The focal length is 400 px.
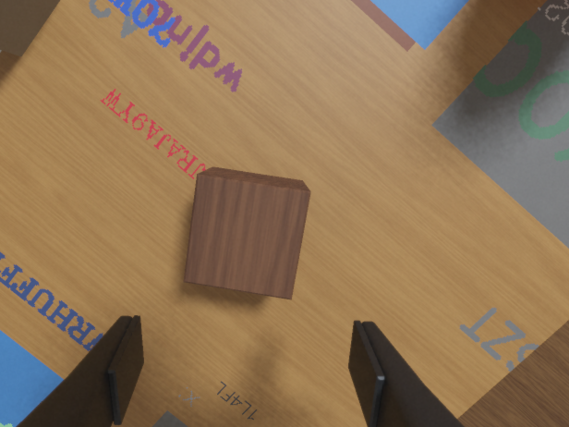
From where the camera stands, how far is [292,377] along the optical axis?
0.20 meters

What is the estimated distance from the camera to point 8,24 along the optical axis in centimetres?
14.8

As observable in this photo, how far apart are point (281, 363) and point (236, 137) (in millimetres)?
111

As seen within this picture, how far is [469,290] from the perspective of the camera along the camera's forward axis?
193 mm

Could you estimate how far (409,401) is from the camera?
0.08m

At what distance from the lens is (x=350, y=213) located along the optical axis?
0.606ft

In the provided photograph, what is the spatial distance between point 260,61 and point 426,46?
6.9cm

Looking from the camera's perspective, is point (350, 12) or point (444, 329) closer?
point (350, 12)

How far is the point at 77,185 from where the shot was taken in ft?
0.58

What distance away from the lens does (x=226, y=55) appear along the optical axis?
170 mm

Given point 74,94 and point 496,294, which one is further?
point 496,294

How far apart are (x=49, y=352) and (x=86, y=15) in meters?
0.16

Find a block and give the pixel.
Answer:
(247, 232)

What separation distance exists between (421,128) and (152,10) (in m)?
0.12

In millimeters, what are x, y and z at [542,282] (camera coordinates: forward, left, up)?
(193, -115, -31)

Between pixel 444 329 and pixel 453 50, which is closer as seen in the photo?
pixel 453 50

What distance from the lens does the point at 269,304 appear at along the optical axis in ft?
0.63

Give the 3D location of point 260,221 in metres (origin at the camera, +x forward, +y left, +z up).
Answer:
(0.143, 0.009, -0.003)
